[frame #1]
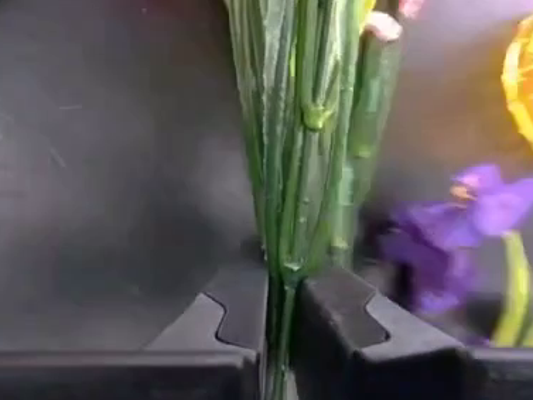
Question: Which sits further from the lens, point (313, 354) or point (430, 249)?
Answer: point (430, 249)

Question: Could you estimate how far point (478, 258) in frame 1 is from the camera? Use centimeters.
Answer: 19 cm

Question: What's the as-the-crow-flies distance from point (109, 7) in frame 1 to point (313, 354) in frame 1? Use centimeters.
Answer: 14 cm

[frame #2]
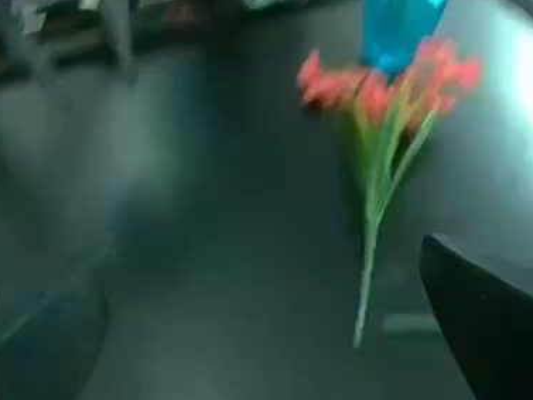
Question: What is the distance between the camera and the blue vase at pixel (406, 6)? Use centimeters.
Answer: 47 cm

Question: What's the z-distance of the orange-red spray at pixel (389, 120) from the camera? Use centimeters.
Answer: 45 cm

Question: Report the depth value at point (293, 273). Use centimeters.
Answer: 40 cm

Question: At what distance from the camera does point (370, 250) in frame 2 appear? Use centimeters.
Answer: 40 cm

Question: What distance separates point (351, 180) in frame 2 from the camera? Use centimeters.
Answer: 45 cm

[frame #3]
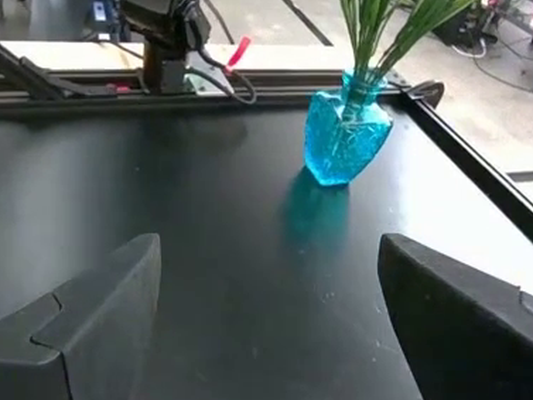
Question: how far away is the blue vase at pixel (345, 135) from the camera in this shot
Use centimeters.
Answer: 47 cm

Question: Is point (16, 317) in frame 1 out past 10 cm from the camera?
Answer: yes

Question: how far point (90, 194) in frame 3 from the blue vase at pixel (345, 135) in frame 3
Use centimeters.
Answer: 26 cm

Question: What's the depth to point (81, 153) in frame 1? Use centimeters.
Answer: 15 cm

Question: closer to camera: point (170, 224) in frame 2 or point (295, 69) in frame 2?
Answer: point (170, 224) in frame 2

